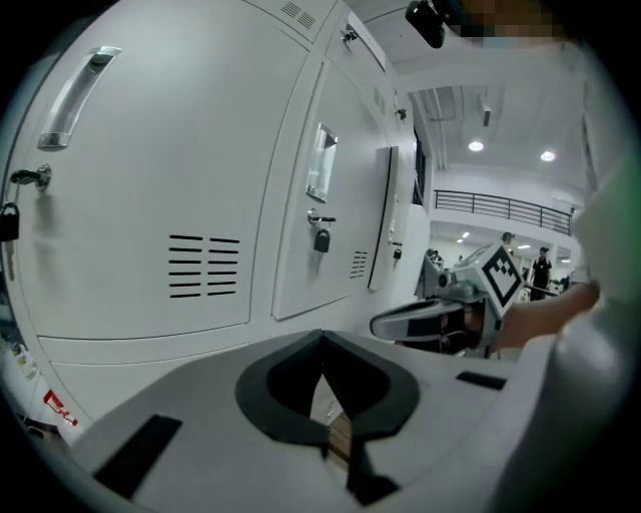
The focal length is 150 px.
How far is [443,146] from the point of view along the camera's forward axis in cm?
405.6

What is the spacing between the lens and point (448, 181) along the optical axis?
4.917m

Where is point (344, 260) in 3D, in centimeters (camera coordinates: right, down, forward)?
(4.3, 0.7, 28.0)

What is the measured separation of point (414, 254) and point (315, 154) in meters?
0.707

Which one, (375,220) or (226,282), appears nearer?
(226,282)

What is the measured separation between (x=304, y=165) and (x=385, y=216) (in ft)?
0.950

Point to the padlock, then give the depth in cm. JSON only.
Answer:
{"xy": [321, 241], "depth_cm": 17.3}

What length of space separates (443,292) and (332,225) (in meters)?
0.188

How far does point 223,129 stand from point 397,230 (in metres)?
0.530

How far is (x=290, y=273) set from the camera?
0.192m

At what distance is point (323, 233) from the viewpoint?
17.4 cm

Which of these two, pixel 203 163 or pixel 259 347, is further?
pixel 203 163

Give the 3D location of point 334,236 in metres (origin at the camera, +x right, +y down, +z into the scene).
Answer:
(0.021, -0.032, 0.243)

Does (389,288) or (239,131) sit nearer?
(239,131)

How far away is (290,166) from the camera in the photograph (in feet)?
0.548

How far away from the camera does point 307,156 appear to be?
0.559 feet

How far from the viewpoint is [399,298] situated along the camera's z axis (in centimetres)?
66.5

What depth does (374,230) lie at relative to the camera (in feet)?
1.191
